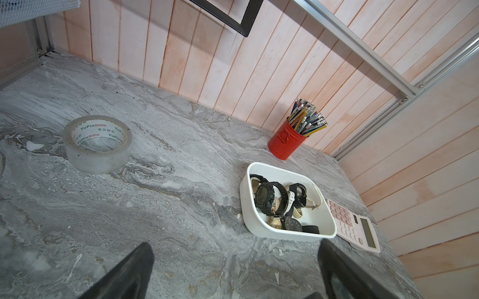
Q: How big is the gap between the gripper tips and the storage box near (x=259, y=222)?
A: 9.3 inches
Q: How big is the gap between the gripper tips and the tape roll near (x=96, y=143)?
A: 14.4 inches
